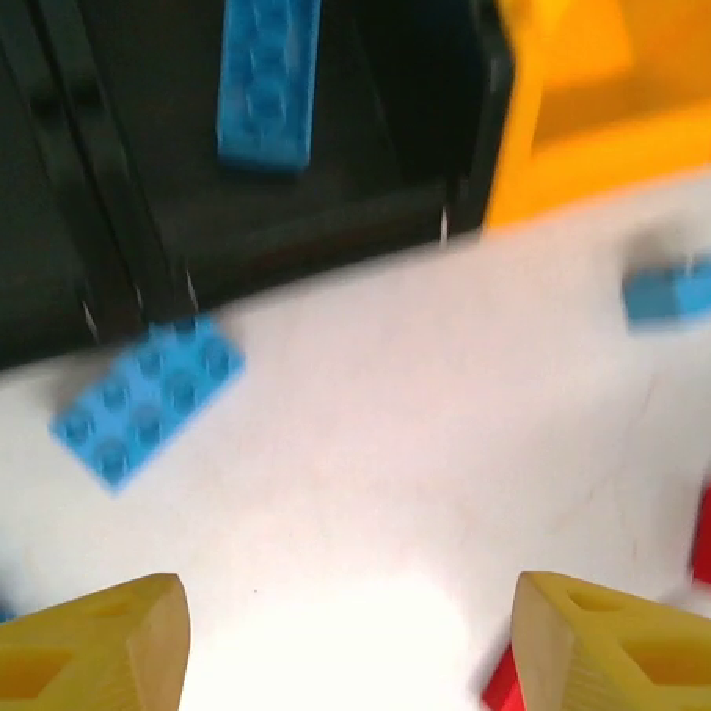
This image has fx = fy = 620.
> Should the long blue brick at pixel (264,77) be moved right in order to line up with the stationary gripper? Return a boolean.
true
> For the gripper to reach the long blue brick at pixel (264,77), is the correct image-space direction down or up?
up
